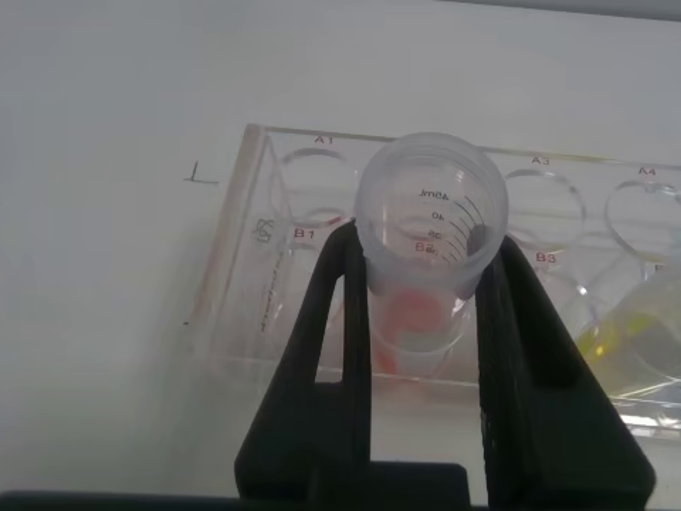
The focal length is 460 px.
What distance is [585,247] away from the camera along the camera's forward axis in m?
0.207

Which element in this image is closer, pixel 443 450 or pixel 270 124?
pixel 443 450

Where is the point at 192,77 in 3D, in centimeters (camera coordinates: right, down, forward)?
(-8.8, -10.6, 28.5)

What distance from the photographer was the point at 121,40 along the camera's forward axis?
0.304 meters

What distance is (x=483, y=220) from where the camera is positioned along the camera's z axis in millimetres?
104

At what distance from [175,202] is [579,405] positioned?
8.57 inches

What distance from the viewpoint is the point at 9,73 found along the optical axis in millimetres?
297

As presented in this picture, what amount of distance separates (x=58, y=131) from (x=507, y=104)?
0.254 metres

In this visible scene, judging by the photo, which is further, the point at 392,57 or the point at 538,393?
the point at 392,57

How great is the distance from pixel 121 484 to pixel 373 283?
144 millimetres

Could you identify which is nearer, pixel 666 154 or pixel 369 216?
pixel 369 216

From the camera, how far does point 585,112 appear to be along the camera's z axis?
0.251m

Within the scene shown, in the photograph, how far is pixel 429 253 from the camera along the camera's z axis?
125 mm

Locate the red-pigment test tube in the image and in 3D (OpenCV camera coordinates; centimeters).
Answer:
[430,226], at (2.4, -0.8, 11.9)

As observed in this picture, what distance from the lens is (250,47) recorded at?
29.4 cm

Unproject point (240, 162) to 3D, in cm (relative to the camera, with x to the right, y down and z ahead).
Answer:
(-5.2, -4.9, 25.2)

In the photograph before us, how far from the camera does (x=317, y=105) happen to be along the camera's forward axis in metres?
0.268

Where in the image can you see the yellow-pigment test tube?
[640,334]

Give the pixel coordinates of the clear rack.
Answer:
[271,256]

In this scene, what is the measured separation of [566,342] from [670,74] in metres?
0.267
